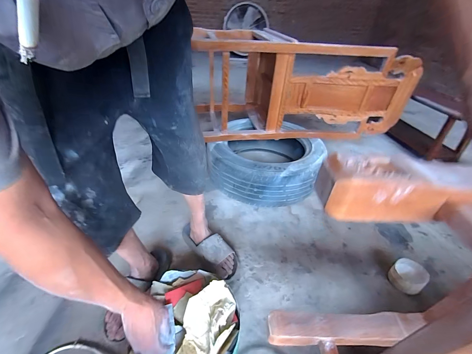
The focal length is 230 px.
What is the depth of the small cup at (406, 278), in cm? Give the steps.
Opposite edges: (393, 264), (423, 288)
Physical size ≈ 12.9 cm
Size in the image = √((423 − 393)² + (288 − 264)²) = 38 px
Depth = focal length × physical size / size in the image = 230 × 12.9 / 38 = 78.1 cm
